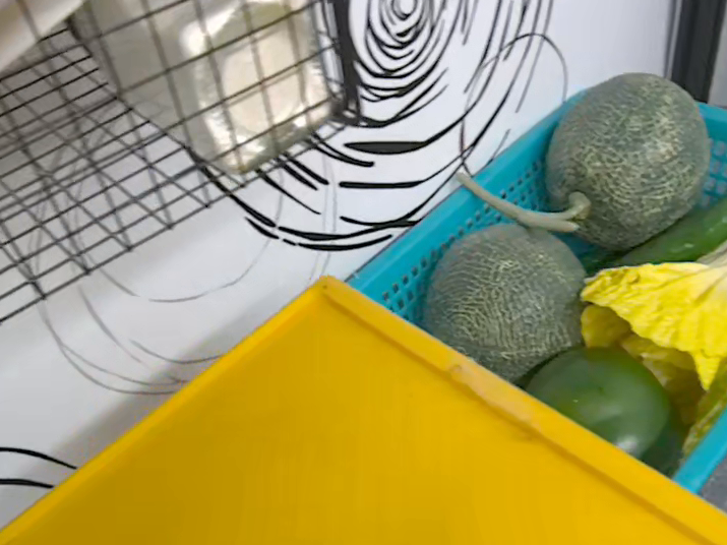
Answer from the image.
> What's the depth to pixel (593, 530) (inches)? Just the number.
7.7
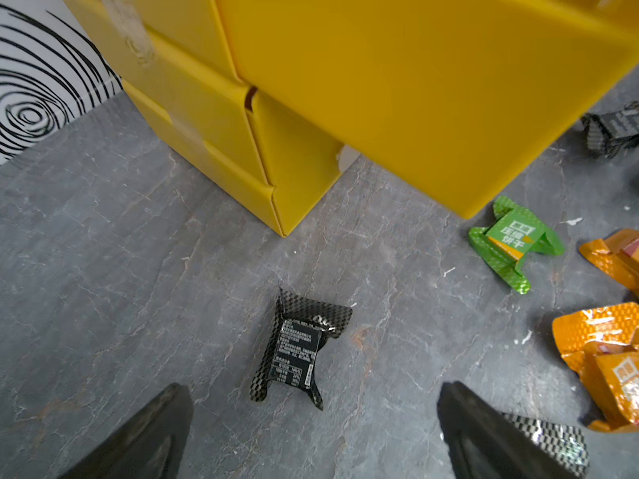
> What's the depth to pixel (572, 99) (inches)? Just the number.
2.1
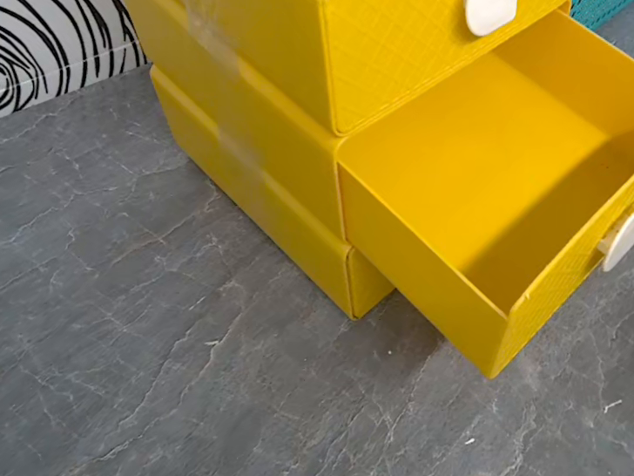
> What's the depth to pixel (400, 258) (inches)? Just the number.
11.1
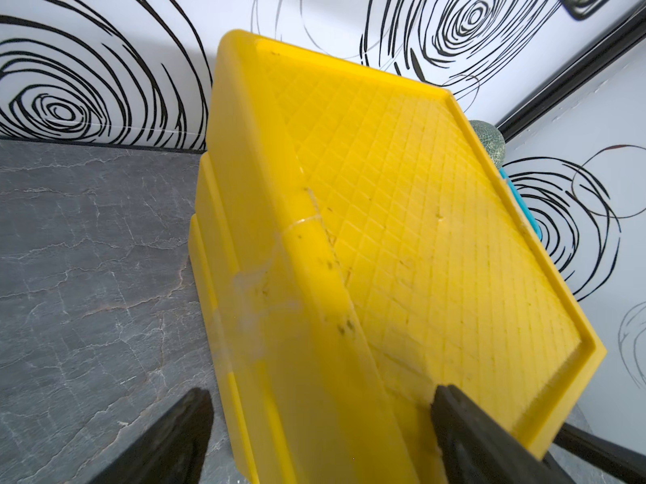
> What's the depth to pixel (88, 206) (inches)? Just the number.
10.5
